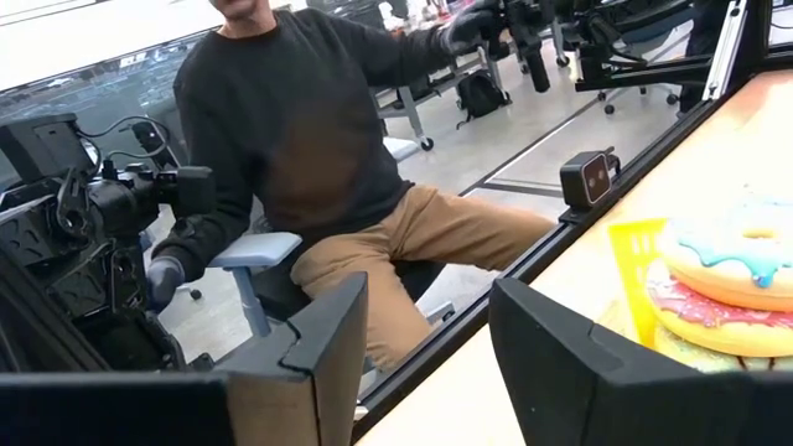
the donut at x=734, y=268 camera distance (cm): 18.6
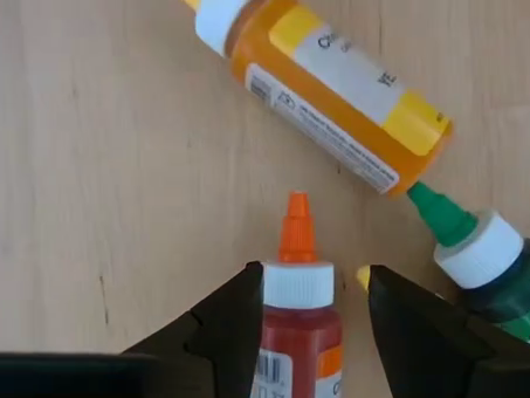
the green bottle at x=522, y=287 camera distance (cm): 12.4
